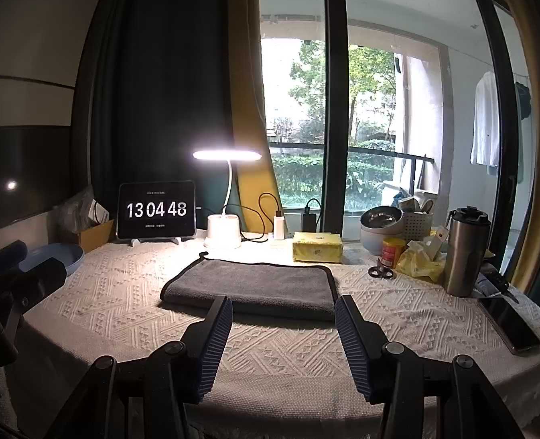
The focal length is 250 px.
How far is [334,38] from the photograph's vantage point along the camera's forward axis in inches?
26.82

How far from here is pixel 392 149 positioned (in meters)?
2.585

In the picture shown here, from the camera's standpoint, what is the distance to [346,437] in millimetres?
163

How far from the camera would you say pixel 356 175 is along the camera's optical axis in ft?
8.541

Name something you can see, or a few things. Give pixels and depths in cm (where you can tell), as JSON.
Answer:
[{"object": "steel tumbler", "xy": [465, 251], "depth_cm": 34.9}, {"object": "phone", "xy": [509, 324]}]

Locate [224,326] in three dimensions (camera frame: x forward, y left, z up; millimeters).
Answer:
(102, 21, -47)

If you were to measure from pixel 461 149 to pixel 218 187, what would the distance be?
2402 millimetres

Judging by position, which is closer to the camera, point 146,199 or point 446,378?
point 446,378

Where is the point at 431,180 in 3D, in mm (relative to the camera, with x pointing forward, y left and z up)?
(2115, -1644, 430)

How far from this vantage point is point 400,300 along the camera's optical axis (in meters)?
0.387

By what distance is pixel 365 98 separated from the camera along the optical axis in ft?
8.074

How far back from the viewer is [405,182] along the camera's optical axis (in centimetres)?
228.7

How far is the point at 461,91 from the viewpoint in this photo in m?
1.673

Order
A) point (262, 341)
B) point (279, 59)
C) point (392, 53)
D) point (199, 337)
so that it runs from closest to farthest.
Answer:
1. point (199, 337)
2. point (262, 341)
3. point (279, 59)
4. point (392, 53)

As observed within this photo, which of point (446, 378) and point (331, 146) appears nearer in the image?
point (446, 378)

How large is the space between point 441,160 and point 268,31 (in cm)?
204.7

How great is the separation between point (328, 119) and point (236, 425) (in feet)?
2.792

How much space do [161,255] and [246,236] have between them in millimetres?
266
